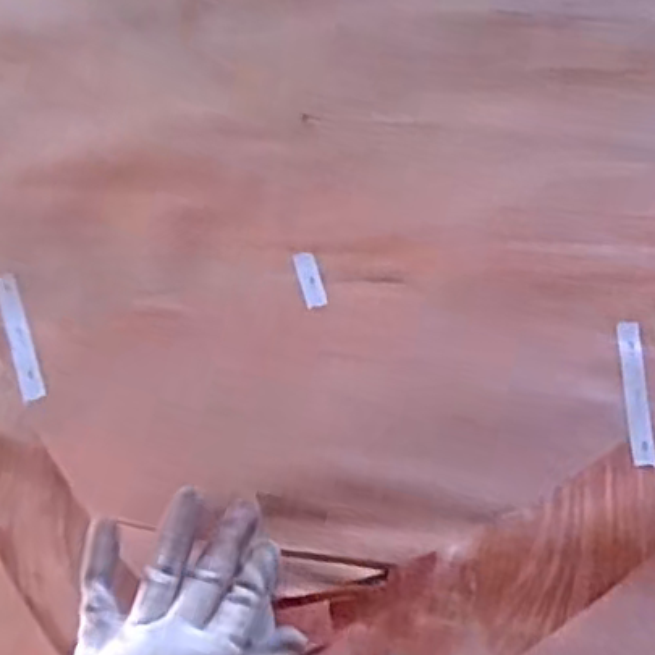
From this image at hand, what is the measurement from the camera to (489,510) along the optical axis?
0.53 m

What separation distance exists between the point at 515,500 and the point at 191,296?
0.24 m

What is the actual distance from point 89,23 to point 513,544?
49.6 cm

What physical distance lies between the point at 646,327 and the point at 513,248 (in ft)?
0.31

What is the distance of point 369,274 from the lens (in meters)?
0.60

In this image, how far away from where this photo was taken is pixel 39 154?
0.65m

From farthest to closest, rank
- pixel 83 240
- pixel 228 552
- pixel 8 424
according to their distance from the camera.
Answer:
1. pixel 83 240
2. pixel 8 424
3. pixel 228 552

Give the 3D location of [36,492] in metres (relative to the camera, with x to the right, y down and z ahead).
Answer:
(-0.168, 0.095, 0.535)

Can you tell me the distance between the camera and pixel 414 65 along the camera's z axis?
665 millimetres

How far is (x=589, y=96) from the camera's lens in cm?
65.9

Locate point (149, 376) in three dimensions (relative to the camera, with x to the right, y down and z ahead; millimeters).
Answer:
(-109, 30, 569)

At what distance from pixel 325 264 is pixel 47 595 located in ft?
0.85

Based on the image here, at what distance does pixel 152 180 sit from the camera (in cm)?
63.7

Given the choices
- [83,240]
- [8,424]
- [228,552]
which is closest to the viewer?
[228,552]

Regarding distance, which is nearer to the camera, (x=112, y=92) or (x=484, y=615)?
(x=484, y=615)

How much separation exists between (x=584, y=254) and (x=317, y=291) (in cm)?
17.4

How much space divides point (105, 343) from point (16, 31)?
293 millimetres

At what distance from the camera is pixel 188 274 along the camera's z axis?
0.60m

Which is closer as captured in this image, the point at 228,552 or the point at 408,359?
the point at 228,552

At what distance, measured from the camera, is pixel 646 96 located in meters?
0.66

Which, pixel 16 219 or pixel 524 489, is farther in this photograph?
pixel 16 219

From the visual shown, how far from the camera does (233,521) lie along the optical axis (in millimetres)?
504

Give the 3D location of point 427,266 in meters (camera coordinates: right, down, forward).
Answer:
(0.064, -0.039, 0.592)
